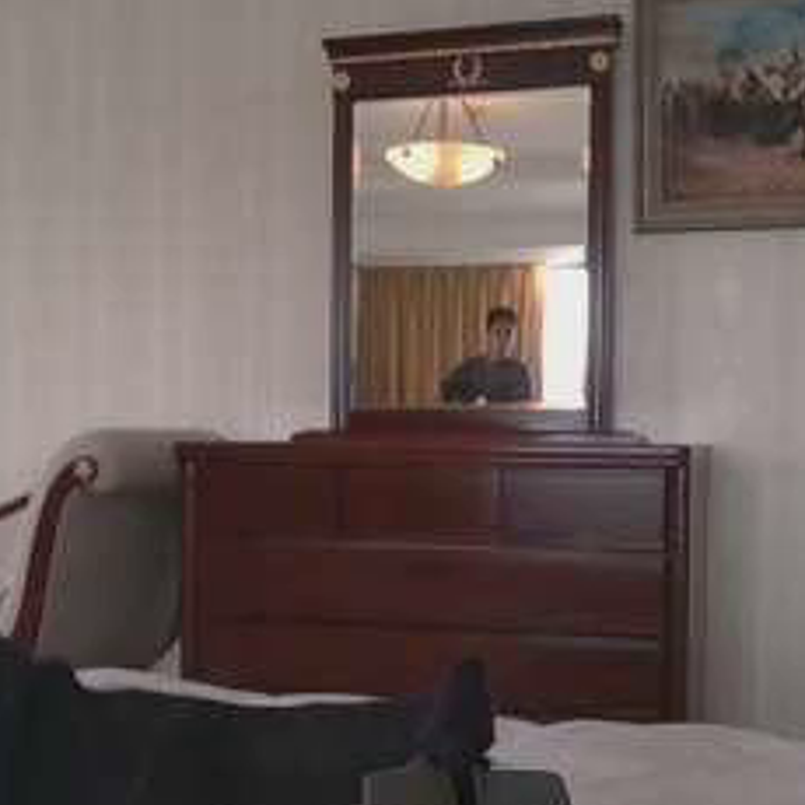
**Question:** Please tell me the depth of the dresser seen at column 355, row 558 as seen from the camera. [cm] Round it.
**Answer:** 304 cm

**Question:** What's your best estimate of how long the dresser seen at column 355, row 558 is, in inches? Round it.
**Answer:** 45 in

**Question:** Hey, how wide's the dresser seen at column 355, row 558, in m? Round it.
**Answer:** 0.53 m

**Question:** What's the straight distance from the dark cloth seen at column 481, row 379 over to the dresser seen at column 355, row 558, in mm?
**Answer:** 639 mm

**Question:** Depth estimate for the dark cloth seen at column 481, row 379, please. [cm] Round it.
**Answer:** 341 cm

